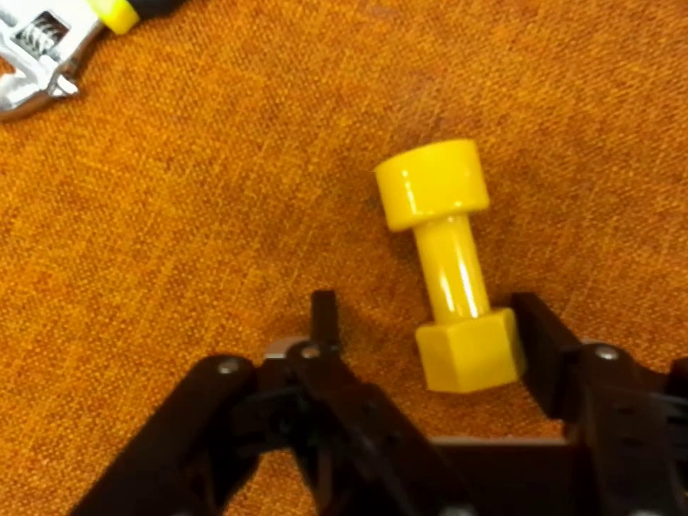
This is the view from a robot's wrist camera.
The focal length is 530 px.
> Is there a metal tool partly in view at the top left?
Yes, part of an adjustable wrench is visible there.
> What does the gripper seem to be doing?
It seems to be reaching to grasp a yellow bolt-shaped object.
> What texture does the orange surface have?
A woven, fabric-like texture
> I'd like the distance from the camera to the adjustable wrench at x=36, y=60. Report lengths in inches. Roughly is fine.
6in
> Which one's nearer, the point at x=471, y=270 or the point at x=87, y=93?
the point at x=471, y=270
